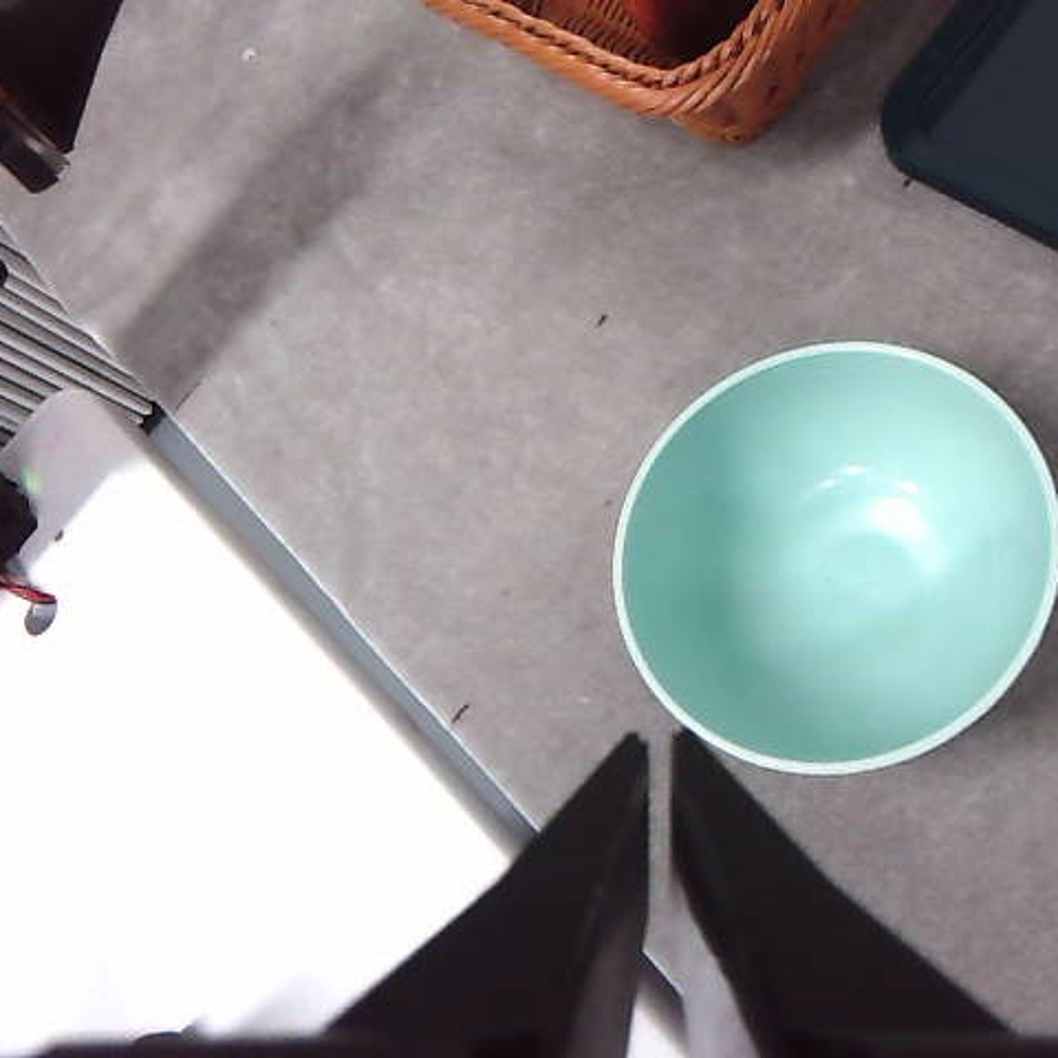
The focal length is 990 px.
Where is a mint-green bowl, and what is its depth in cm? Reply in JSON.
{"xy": [840, 552], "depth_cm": 31.8}
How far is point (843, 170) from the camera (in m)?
0.365
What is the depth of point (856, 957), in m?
0.074
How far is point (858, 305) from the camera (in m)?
0.346
